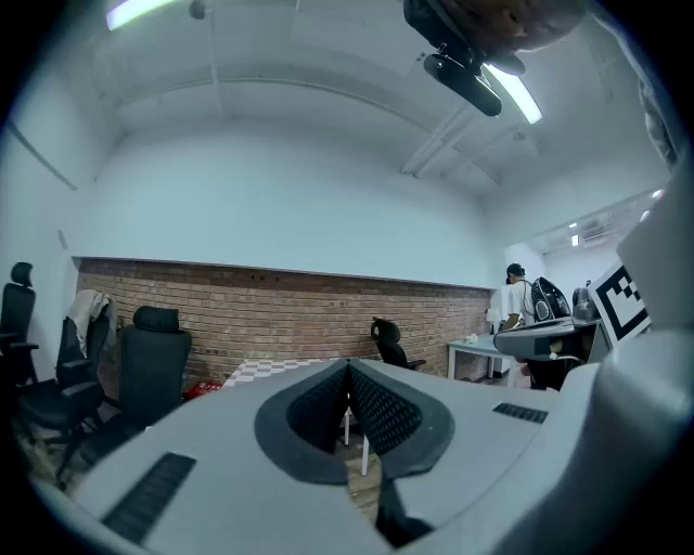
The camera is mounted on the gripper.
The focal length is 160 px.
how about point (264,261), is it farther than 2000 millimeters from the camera No
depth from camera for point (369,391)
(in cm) The camera is separated from point (369,391) by 8.1 centimeters.
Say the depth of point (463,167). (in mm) Point (463,167) is at a depth of 1838 millimeters.
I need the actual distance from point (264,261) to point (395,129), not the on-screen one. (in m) Straight-line distance, point (264,261) to point (395,129): 2.014 meters.
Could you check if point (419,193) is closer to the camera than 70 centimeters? No
